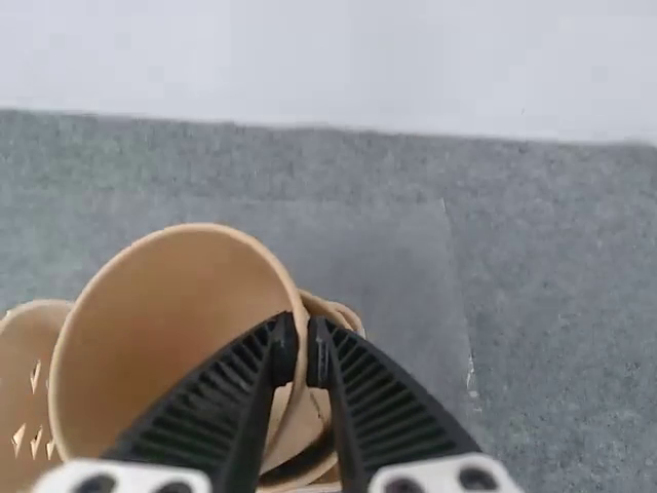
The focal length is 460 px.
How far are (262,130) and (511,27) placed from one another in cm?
25.0

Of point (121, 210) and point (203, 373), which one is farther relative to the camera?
point (121, 210)

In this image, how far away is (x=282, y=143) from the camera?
47.6cm

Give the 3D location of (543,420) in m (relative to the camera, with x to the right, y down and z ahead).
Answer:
(0.161, 0.136, 0.365)

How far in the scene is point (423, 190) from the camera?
46.9 cm

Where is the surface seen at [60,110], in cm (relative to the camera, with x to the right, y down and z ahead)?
(-26.5, -13.0, 44.3)

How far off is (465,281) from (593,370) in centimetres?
12.7

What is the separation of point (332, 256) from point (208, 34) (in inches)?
8.22

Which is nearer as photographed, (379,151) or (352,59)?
(352,59)

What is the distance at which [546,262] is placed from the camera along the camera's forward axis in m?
0.442

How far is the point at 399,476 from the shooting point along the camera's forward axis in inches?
2.97

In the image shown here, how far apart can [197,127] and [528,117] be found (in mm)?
338

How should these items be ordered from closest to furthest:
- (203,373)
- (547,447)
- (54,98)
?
(203,373) < (547,447) < (54,98)

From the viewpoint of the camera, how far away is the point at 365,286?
0.403 metres

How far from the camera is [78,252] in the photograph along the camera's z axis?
0.382 m

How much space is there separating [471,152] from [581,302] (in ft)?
0.623

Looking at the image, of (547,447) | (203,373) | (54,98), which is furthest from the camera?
(54,98)

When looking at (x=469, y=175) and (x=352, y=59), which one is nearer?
(x=352, y=59)

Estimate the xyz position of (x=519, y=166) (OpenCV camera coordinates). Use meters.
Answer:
(0.198, -0.087, 0.504)

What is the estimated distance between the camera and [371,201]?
0.452 m

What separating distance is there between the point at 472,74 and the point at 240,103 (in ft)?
0.714

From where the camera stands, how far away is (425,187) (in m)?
0.472

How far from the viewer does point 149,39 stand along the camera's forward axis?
376 millimetres
